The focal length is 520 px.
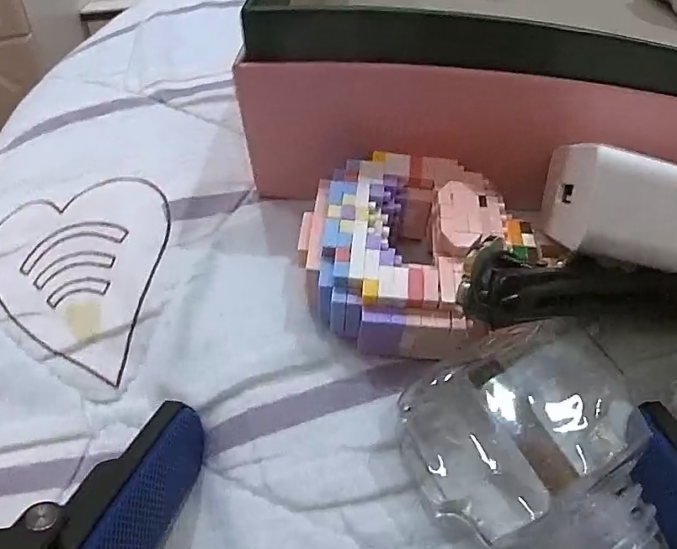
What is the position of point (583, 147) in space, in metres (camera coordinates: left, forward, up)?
(-0.052, 0.100, 0.027)

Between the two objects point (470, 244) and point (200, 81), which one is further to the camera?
point (200, 81)

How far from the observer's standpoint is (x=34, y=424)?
0.109 m

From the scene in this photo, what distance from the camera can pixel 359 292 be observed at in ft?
0.334

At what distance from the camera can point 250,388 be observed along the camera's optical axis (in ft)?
0.373

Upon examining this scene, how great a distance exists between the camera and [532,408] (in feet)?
0.303

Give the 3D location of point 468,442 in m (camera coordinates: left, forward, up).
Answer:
(-0.025, 0.097, -0.034)

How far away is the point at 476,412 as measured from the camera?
0.319 feet

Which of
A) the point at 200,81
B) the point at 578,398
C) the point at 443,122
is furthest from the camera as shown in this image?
the point at 200,81

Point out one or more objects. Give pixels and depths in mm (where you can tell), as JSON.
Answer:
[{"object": "pink box", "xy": [589, 109], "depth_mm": 111}, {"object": "white charger", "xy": [658, 209], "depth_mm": 87}, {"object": "clear glass bottle", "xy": [505, 453]}, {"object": "pastel block ring", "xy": [386, 253]}]

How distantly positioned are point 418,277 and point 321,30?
5.9 centimetres

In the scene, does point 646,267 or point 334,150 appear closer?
point 646,267

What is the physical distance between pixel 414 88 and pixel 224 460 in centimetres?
9.3

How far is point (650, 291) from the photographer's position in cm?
9.4

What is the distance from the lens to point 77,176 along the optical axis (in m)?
0.154

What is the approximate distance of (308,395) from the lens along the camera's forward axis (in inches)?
4.43

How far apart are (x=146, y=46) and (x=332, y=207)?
5.70 inches

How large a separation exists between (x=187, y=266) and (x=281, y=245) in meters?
0.026
